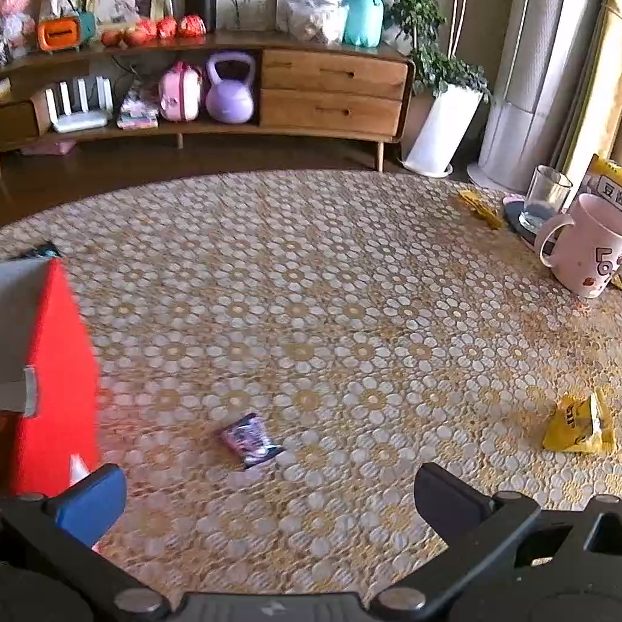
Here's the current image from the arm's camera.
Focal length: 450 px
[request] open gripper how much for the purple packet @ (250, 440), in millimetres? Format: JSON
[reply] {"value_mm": 25}
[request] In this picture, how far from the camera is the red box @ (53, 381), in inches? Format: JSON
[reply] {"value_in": 8.4}
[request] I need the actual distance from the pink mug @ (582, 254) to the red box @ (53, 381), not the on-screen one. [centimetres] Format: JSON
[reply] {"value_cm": 49.6}
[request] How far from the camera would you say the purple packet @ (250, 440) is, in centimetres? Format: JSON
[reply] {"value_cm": 28.3}
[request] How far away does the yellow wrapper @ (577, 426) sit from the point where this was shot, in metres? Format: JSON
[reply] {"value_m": 0.280}
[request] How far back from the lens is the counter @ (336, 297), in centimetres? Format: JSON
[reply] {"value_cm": 38.9}
